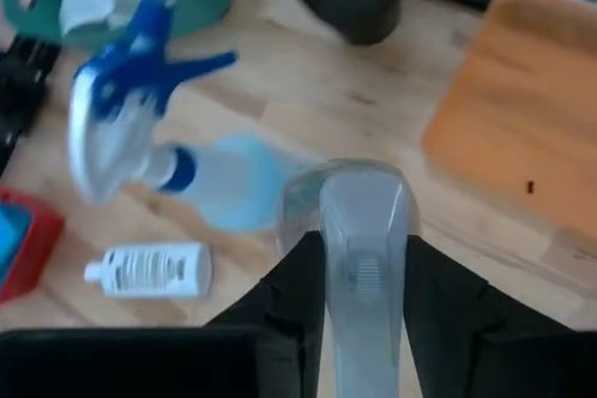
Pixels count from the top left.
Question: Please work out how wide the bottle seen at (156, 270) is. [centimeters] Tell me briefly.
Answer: The bottle seen at (156, 270) is approximately 6.6 cm in width.

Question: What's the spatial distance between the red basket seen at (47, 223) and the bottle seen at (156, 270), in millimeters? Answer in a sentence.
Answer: The distance separating the red basket seen at (47, 223) and the bottle seen at (156, 270) is roughly 198 mm.

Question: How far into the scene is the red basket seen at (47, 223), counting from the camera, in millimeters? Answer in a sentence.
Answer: In camera coordinates, the red basket seen at (47, 223) has a depth of 546 mm.

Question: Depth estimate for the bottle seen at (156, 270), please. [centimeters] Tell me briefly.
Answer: The bottle seen at (156, 270) sits 48.6 cm from the camera.

